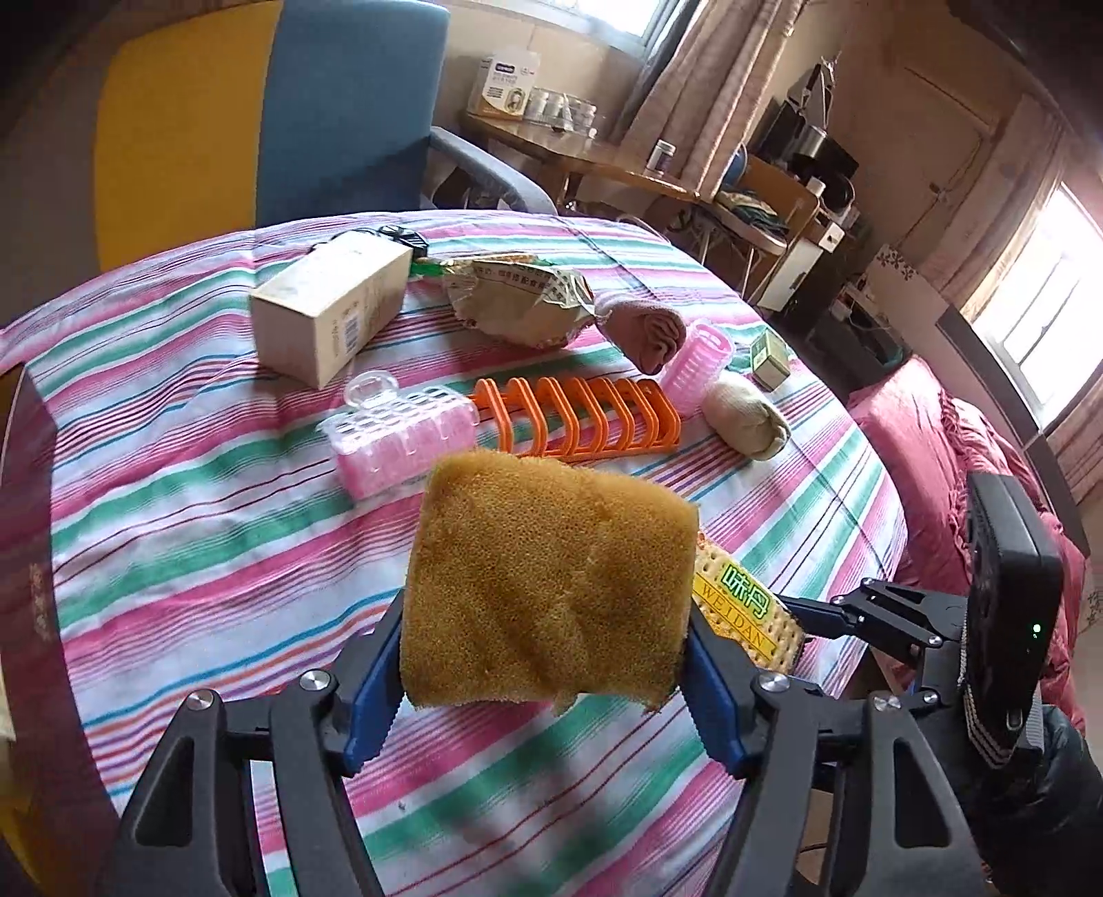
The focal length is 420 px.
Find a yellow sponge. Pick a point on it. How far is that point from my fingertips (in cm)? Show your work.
Where the fingertips would meet: pixel (541, 592), depth ≈ 13.1 cm
Yellow sponge: pixel (549, 584), depth ≈ 9.1 cm
Forward = object depth - fingertip depth = 9.1 - 13.1 = -4.0 cm
Right of the fingertips ≈ 0.2 cm
Down from the fingertips ≈ -1.2 cm
Distance = √(forward² + right² + down²) = √((-4.0)² + 0.2² + (-1.2)²) = 4.2 cm
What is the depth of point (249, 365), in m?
0.200
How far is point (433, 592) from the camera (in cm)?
8.8
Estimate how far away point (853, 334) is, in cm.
180.1
